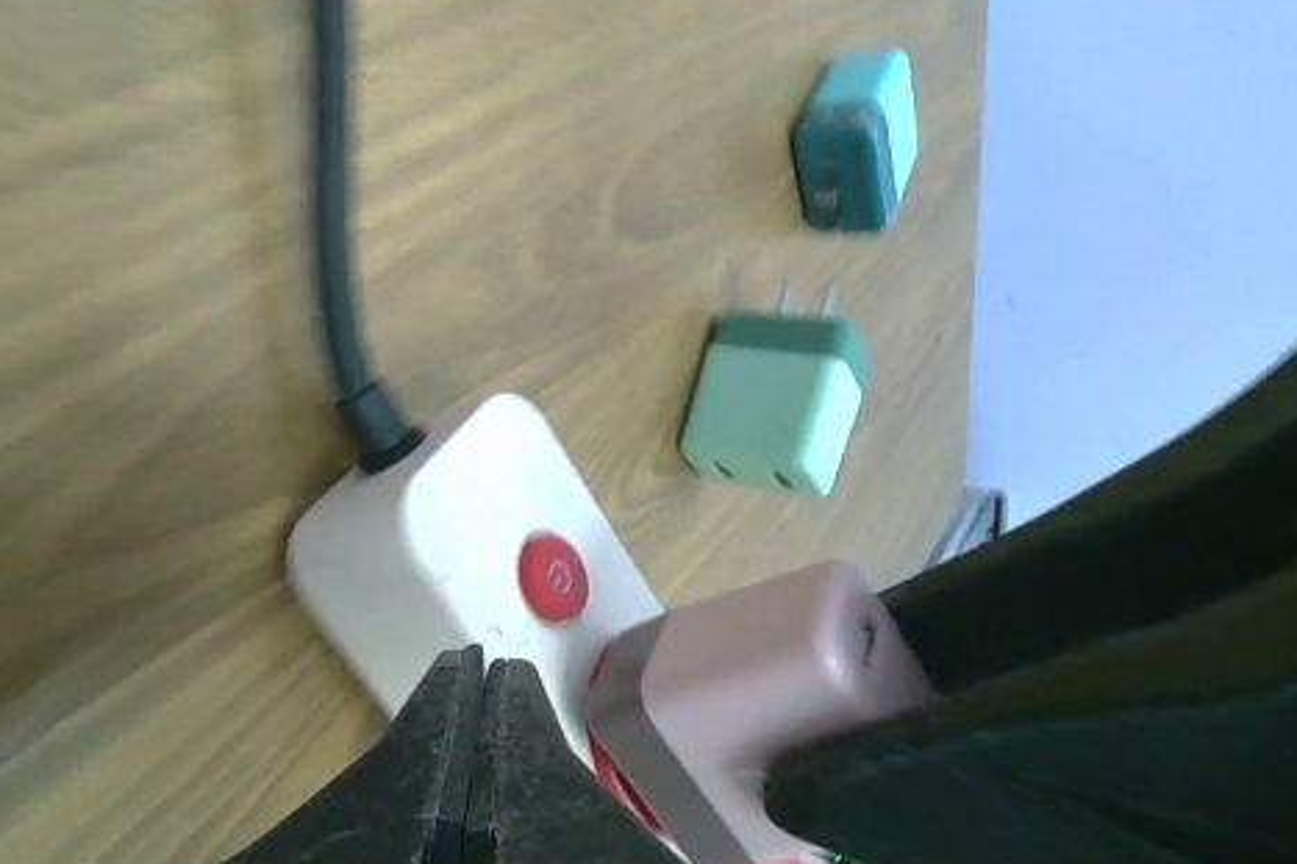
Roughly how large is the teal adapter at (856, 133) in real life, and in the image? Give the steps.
True span ≈ 5.8 cm
Opposite edges: (856, 54), (856, 231)
Span in pixels = 231 − 54 = 177 px
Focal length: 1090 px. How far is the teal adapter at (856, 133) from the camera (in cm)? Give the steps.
Depth = focal length × true span ÷ span in pixels = 1090 × 5.8 ÷ 177 = 35.7 cm
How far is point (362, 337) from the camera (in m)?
0.186
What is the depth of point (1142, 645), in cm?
12.9
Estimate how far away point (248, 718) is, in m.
0.185
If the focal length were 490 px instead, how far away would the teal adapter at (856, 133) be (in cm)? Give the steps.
Depth = focal length × true span ÷ span in pixels = 490 × 5.8 ÷ 177 = 16.1 cm
